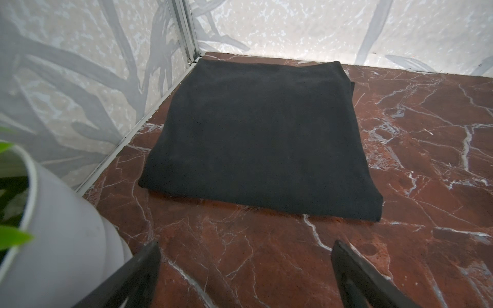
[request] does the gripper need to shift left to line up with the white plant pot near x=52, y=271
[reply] yes
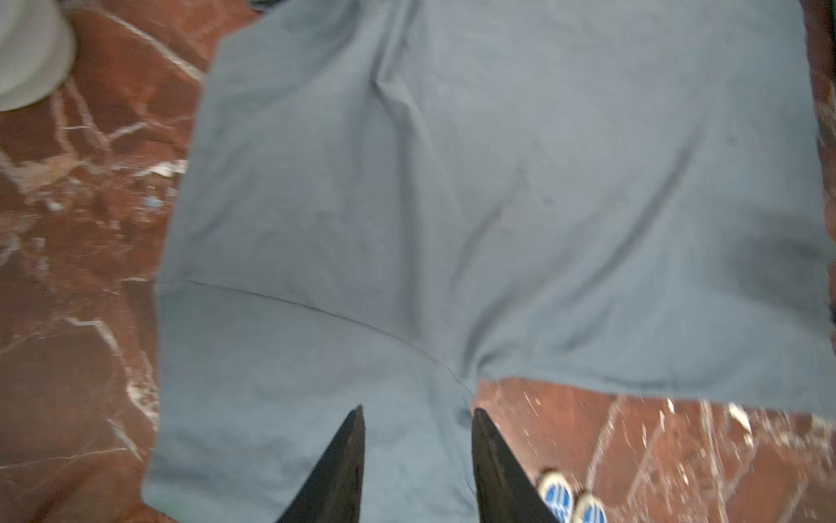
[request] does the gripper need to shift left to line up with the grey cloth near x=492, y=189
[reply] no
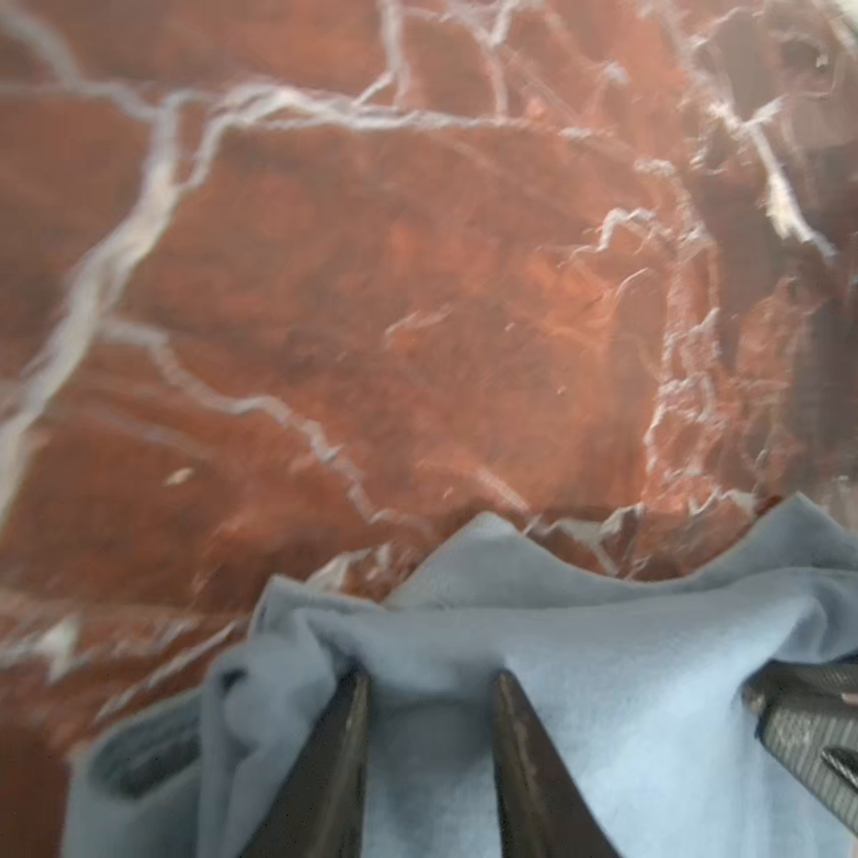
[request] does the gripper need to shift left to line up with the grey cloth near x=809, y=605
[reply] no
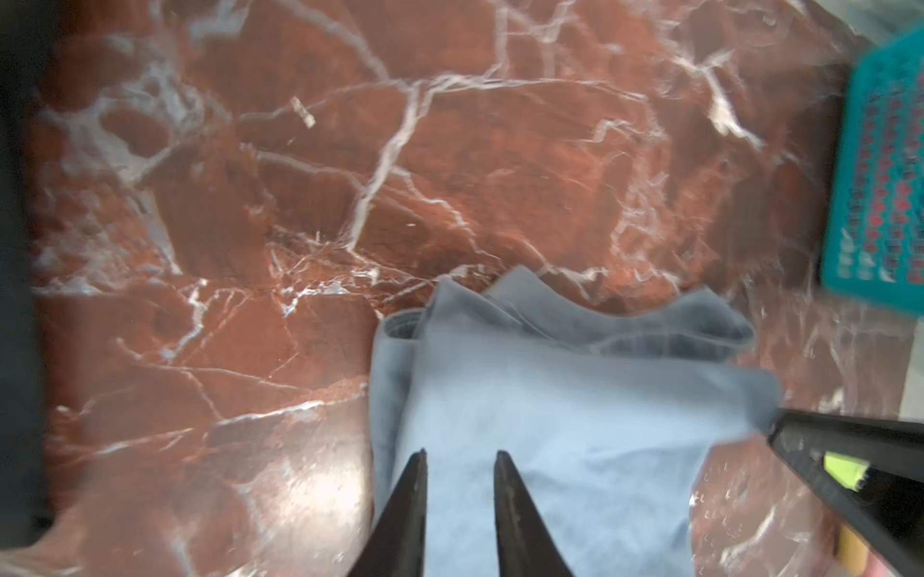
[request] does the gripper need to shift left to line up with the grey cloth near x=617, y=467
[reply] no
